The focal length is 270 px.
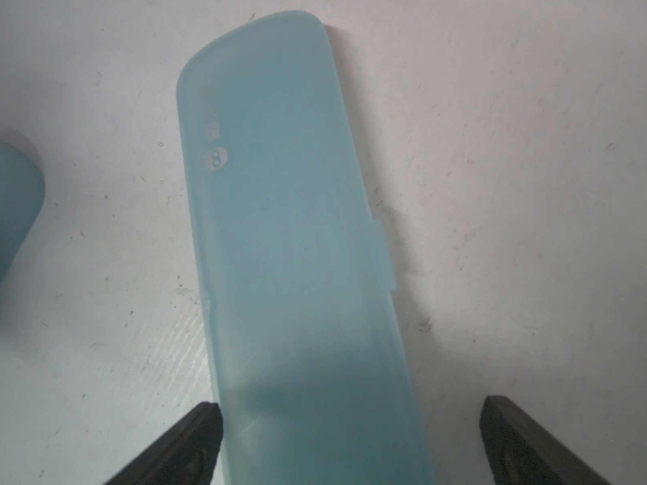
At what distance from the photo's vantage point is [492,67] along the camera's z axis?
114 millimetres

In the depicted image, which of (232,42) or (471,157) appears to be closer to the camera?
(471,157)

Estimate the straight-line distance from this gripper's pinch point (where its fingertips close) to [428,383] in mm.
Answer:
34

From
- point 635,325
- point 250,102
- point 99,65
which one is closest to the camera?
point 635,325

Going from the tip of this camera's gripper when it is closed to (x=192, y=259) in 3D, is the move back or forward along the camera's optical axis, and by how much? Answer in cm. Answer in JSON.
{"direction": "forward", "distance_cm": 3.8}

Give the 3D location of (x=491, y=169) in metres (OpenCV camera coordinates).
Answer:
(0.067, -0.027, 0.108)

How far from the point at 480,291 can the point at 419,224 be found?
3.3cm

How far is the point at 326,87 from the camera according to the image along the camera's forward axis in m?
0.12

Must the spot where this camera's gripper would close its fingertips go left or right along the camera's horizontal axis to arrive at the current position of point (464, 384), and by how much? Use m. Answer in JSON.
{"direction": "right", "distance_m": 0.046}

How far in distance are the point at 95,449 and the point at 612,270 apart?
228 mm

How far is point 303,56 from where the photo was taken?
128 millimetres

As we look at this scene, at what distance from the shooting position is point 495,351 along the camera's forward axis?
0.10 meters

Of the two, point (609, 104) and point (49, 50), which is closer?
point (609, 104)

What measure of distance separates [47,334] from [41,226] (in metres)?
0.06

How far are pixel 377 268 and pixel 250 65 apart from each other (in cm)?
10.8

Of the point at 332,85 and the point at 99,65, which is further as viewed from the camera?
the point at 99,65

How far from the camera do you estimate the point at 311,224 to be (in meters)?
0.11

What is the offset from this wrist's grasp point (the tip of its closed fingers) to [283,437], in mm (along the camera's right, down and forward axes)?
(-21, 13, 6)

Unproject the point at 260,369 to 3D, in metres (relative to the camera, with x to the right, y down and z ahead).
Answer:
(-0.024, 0.046, 0.104)

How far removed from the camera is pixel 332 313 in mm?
102

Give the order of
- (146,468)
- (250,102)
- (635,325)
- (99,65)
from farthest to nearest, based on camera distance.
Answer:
1. (99,65)
2. (250,102)
3. (635,325)
4. (146,468)

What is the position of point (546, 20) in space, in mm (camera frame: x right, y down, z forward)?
(91, -85, 112)

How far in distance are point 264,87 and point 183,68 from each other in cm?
5.2

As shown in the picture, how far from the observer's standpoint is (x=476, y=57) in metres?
0.12

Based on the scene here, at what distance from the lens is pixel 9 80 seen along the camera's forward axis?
17.9 centimetres

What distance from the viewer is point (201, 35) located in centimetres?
15.0

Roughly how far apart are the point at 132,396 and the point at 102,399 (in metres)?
0.02
